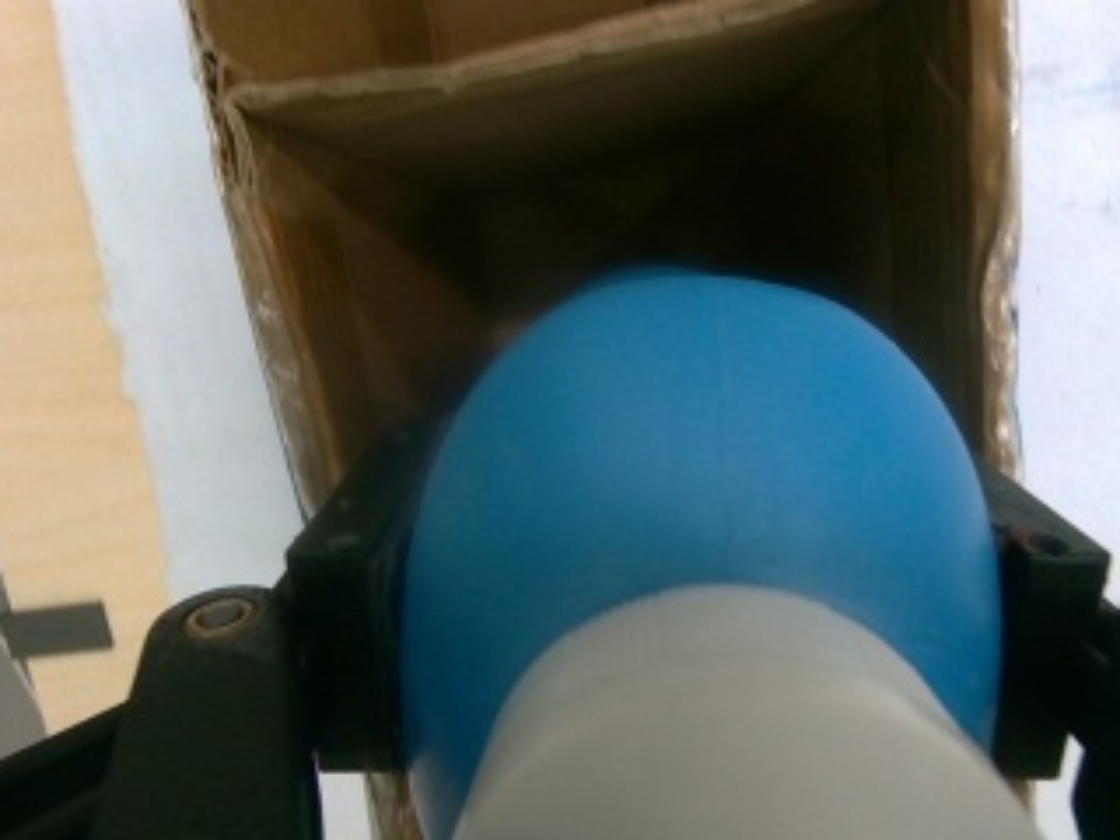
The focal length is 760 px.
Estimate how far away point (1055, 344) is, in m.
0.257
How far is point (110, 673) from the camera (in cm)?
32.0
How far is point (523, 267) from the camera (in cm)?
25.7
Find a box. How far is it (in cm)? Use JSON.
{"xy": [768, 152], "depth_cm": 21.3}
